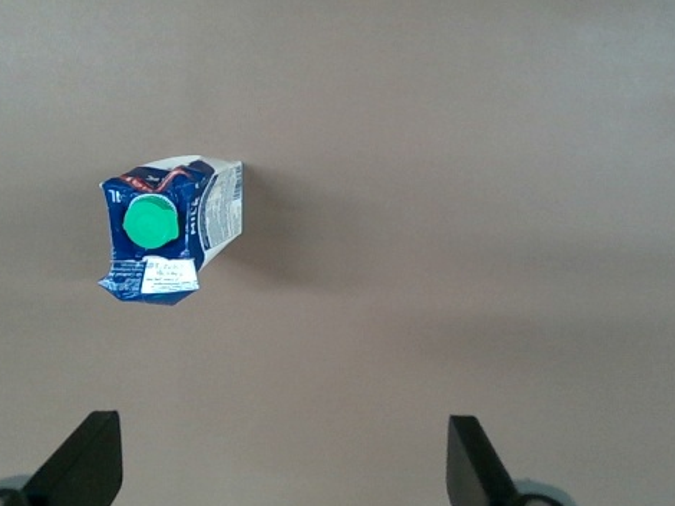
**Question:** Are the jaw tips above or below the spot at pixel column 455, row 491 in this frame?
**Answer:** Above.

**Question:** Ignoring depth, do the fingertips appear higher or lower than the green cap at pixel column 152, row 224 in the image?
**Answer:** Lower.

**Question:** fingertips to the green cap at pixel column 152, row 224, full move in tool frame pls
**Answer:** Left: 3.6 inches, up: 1.6 inches, forward: 6.9 inches.

